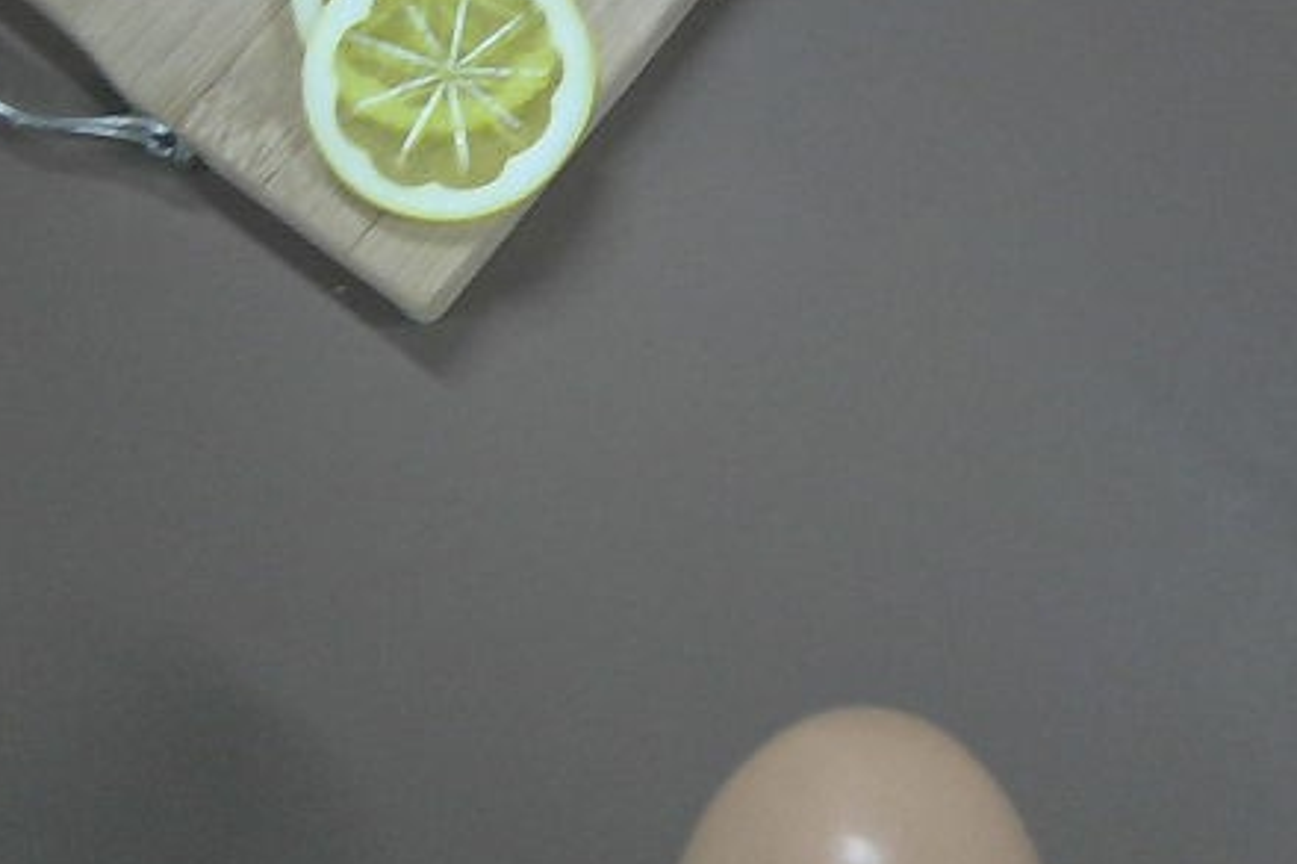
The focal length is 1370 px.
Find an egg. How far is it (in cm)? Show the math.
Location: (862, 833)
Edges: (697, 828), (1024, 828)
Size in the image = 1024 - 697 = 327 px
Actual size ≈ 3.4 cm
Distance from the camera = focal length · actual size / size in the image = 1370 · 3.4 / 327 = 14.2 cm
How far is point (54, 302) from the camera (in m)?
0.289
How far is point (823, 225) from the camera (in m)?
0.314
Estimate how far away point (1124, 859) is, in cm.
29.0
